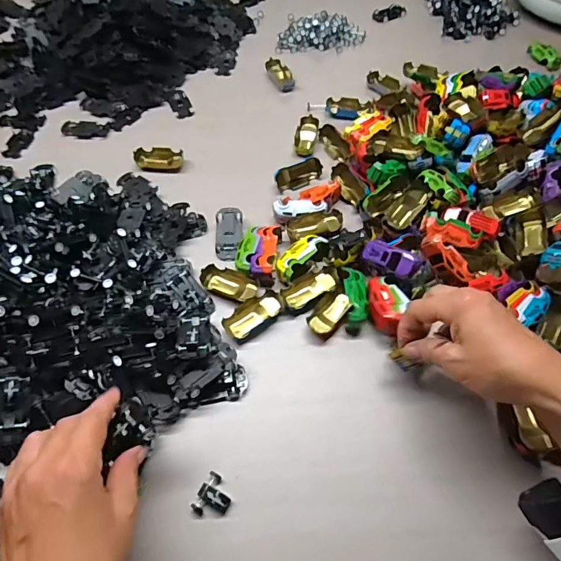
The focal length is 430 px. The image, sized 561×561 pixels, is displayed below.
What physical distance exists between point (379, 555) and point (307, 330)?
203 millimetres

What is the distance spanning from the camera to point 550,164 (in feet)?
1.668

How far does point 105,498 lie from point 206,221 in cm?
32.5

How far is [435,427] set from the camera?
0.391 metres

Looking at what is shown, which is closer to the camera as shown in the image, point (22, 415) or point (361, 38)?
point (22, 415)

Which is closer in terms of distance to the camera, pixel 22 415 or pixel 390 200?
pixel 22 415

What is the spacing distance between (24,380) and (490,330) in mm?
379

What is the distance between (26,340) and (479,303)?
372mm

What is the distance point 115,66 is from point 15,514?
24.05 inches

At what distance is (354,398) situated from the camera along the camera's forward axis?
0.411 m

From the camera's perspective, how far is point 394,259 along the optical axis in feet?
1.401

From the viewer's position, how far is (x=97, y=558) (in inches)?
9.87

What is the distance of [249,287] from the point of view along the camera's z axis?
1.513ft

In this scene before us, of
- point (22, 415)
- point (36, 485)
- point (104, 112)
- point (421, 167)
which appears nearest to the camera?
point (36, 485)

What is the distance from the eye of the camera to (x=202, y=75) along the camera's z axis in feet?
2.245

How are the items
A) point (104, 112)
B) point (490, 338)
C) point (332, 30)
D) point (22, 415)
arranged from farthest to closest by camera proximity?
point (332, 30) > point (104, 112) > point (22, 415) > point (490, 338)

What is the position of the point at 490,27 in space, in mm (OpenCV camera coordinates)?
(357, -431, 737)

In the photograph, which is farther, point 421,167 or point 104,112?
point 104,112

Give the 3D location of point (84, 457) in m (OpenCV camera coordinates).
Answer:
(-0.121, 0.109, 0.267)

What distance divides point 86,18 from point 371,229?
53.9 centimetres

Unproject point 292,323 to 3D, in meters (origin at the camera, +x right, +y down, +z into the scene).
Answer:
(0.013, 0.045, 0.446)

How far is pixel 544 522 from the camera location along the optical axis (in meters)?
0.300

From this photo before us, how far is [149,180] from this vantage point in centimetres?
55.1
